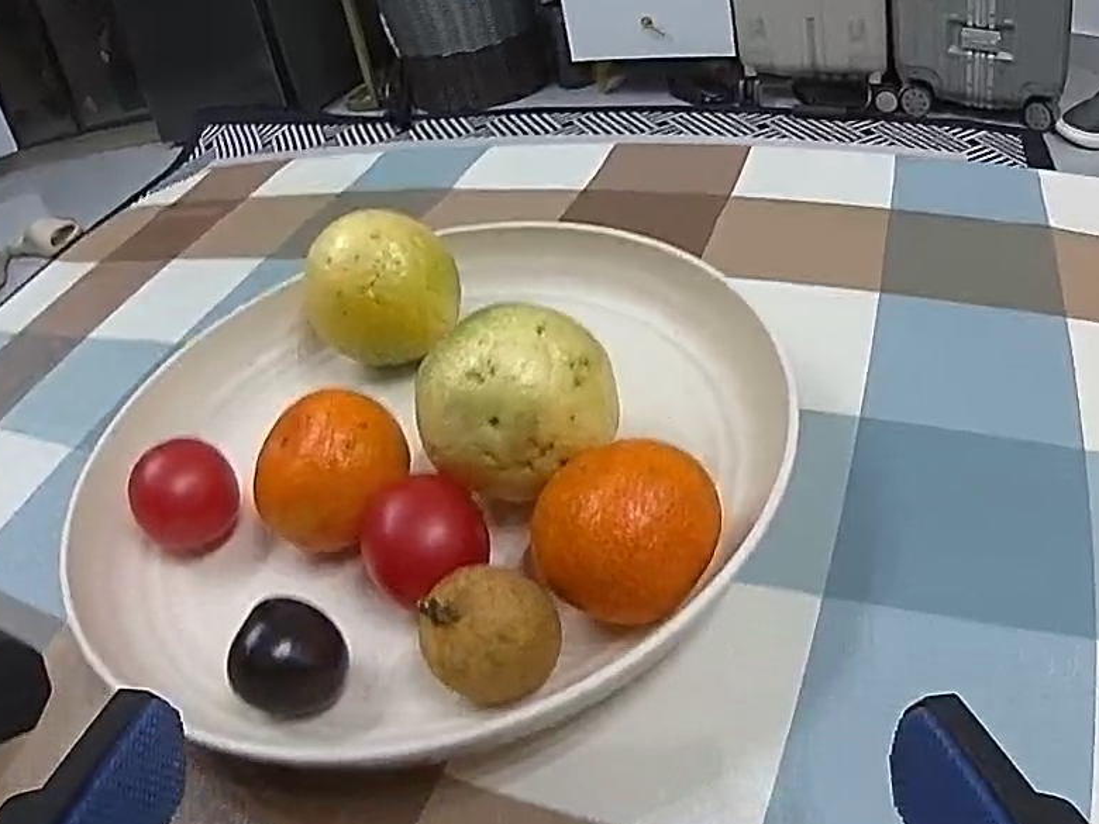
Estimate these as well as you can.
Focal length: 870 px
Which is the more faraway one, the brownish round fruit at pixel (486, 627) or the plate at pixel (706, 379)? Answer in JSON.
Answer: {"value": "plate"}
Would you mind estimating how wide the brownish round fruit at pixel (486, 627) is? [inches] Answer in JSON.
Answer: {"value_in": 1.1}
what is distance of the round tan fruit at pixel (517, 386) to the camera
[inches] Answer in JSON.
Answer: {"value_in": 7.3}
